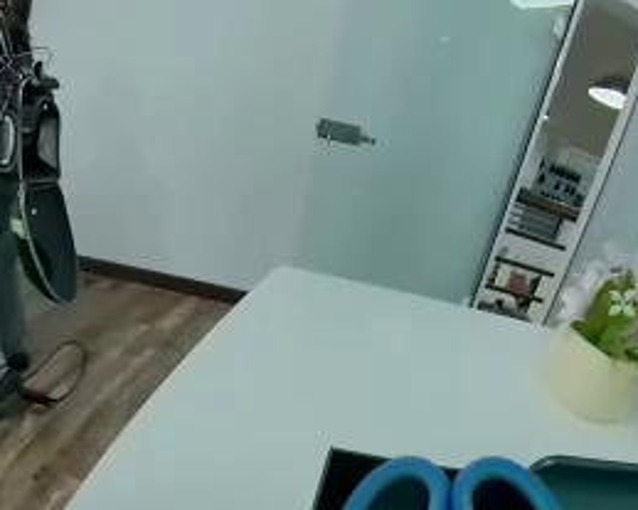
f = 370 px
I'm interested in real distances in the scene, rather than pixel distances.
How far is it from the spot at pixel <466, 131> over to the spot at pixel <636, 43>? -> around 4.0 feet
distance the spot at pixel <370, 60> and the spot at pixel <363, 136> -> around 1.1 feet
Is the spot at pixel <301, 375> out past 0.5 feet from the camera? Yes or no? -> yes
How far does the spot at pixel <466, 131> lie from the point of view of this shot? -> around 5.5 feet
